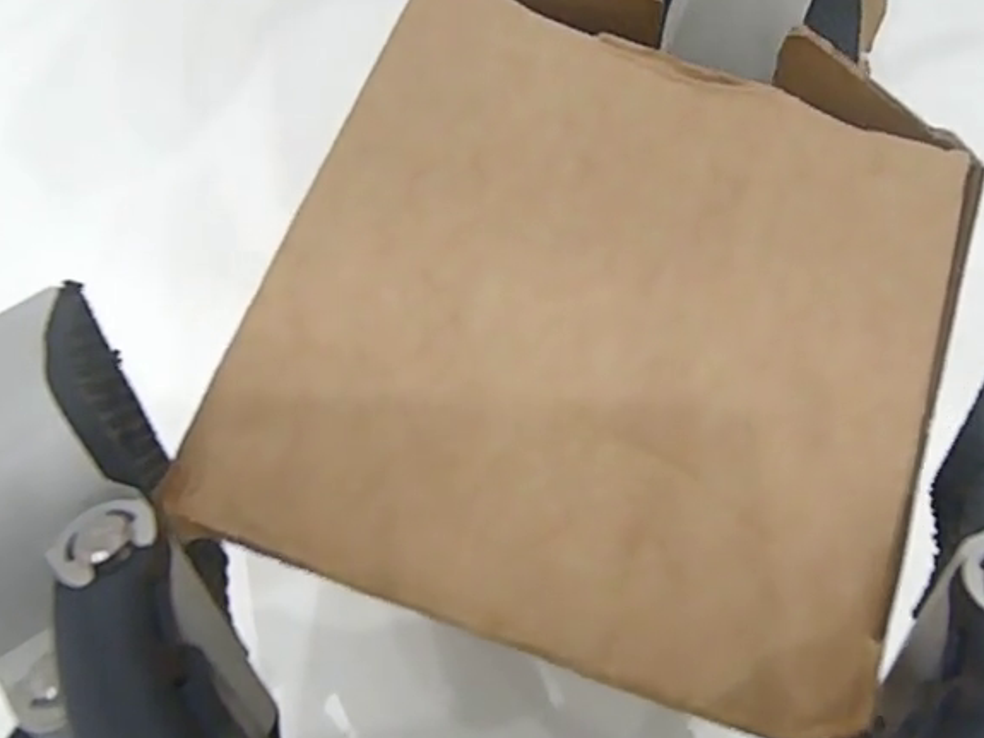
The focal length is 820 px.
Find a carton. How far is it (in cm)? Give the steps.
Location: (584, 362)
Edge pixels: (298, 211), (925, 440)
Span in pixels = sqrt((925 - 298)^2 + (440 - 211)^2) = 668 px
Actual span ≈ 7.9 cm
Depth = focal length * actual span / span in pixels = 820 * 7.9 / 668 = 9.7 cm
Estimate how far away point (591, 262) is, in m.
0.097
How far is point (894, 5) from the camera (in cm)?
22.2
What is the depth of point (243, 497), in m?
0.087
